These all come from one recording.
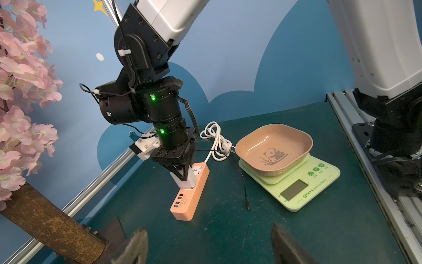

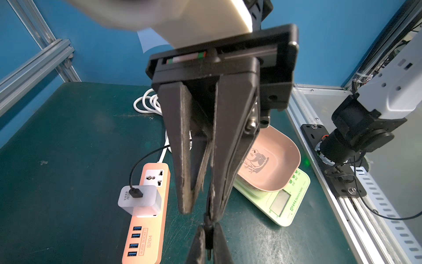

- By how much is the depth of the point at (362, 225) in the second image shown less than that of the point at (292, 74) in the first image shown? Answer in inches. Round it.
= 9
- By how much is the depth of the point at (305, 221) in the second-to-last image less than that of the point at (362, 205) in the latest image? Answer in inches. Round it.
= 2
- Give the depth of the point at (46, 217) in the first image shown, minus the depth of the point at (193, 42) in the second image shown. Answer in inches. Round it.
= 7
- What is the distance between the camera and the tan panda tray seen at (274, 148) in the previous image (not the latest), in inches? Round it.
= 14
